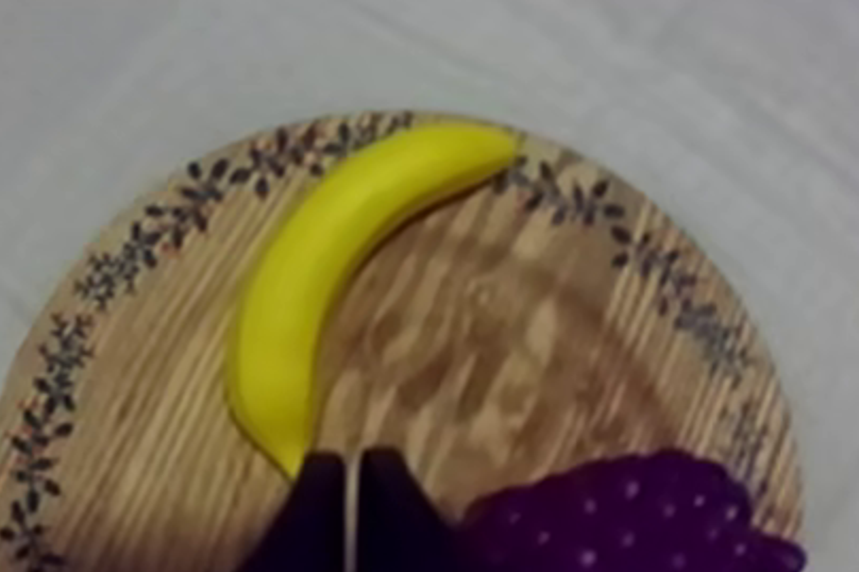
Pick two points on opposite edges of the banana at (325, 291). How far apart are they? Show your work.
Actual span ≈ 13.9 cm
Endpoints: (235, 421), (445, 121)
Apparent span = √((445 − 235)² + (421 − 121)²) = 366 px
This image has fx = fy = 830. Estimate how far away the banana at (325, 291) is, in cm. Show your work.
Distance = focal length × actual span / apparent span = 830 × 13.9 / 366 = 31.5 cm
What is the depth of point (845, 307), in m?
0.32
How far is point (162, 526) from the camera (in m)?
0.31
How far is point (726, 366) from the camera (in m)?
0.30
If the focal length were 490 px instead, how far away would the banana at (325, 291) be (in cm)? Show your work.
Distance = focal length × actual span / apparent span = 490 × 13.9 / 366 = 18.6 cm
